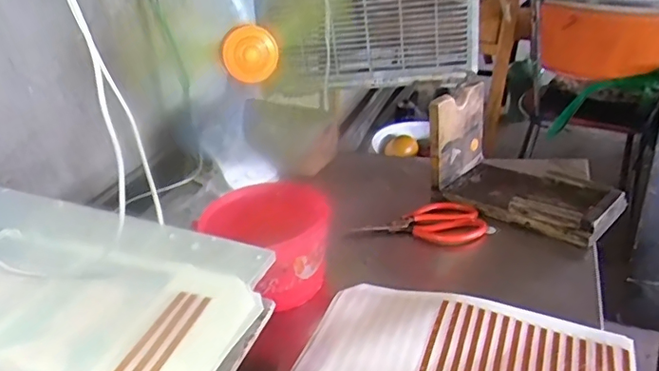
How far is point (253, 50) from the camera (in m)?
0.730
